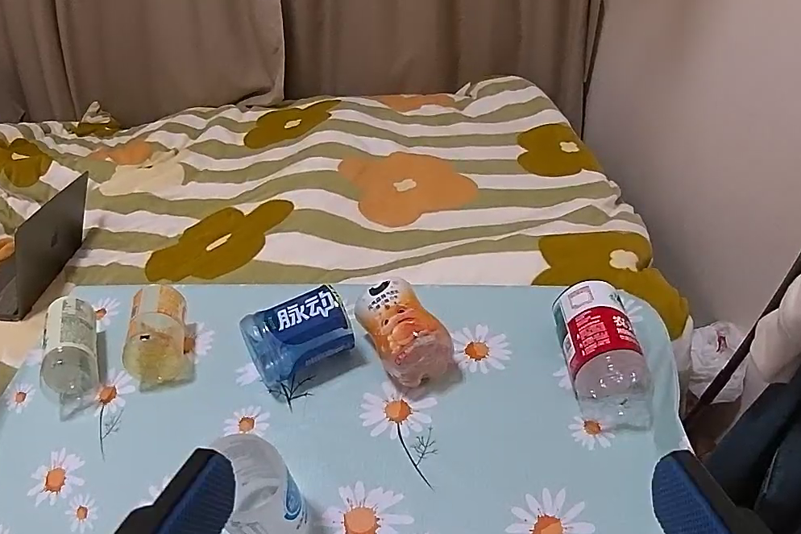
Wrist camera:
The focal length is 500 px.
To get the laptop @ [37, 250] over to the blue bottle @ [299, 340], would it have to go right or left in the image?
right
left or right: which way does the laptop @ [37, 250] go to reach the orange bottle @ [405, 336]?
right
Relative to the red-label bottle @ [601, 350], how far left/right, up/down and forward/back is the blue bottle @ [299, 340], using the camera's directions? In millimetres, please.
243 to the left / 8 up / 12 forward
On the screen, which way vertically is the laptop @ [37, 250] from the blue bottle @ [299, 340]? Up or down?
up
Fingers open to 30 millimetres. Is the blue bottle @ [299, 340] narrow enough for them?
No.
Is the orange bottle @ [405, 336] too wide to grasp if the fingers open to 20 millimetres?
Yes.
In the picture, does the path from the orange bottle @ [405, 336] to the laptop @ [37, 250] go down or up?
up
Is the red-label bottle @ [601, 350] farther from or closer to the camera than the laptop @ [37, 250]? State which.
closer
